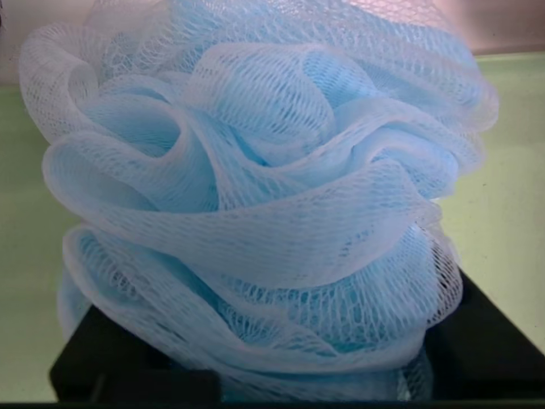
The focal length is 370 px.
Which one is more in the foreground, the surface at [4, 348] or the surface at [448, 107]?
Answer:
the surface at [448, 107]
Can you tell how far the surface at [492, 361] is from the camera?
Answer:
roughly 7.4 centimetres
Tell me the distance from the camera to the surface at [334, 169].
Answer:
roughly 8.2 centimetres
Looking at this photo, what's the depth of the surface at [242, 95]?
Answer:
roughly 8.0 centimetres
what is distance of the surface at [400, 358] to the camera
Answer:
roughly 8.1 centimetres
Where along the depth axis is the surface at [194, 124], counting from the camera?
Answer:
roughly 8.1 centimetres
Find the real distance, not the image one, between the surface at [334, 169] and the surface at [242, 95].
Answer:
roughly 2.6 centimetres
